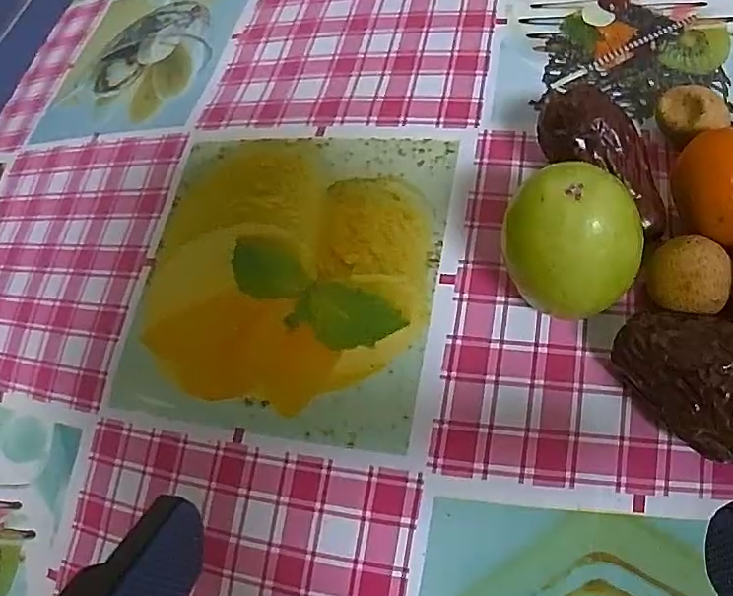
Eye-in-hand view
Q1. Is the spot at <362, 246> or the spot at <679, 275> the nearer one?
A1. The spot at <679, 275>

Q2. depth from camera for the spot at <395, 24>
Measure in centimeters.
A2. 25.2 cm

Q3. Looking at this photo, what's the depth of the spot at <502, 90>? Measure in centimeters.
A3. 22.2 cm

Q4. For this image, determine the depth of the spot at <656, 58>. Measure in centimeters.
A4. 21.1 cm

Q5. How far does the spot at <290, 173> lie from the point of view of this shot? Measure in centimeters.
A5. 22.9 cm

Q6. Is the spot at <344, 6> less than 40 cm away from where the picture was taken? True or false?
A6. True

